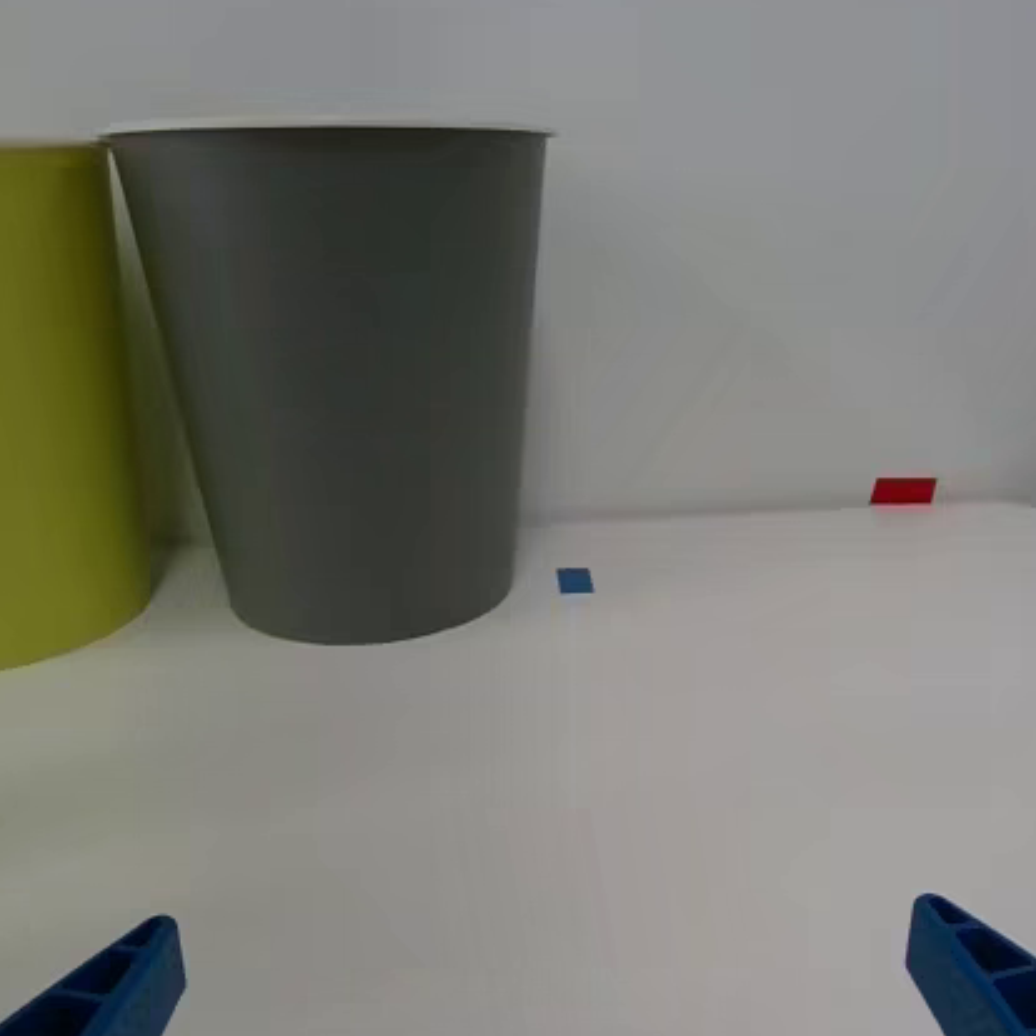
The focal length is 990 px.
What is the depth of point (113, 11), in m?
0.502
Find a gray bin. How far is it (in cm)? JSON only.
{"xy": [349, 361], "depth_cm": 42.1}
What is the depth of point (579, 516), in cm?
66.3
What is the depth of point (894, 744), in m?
0.392
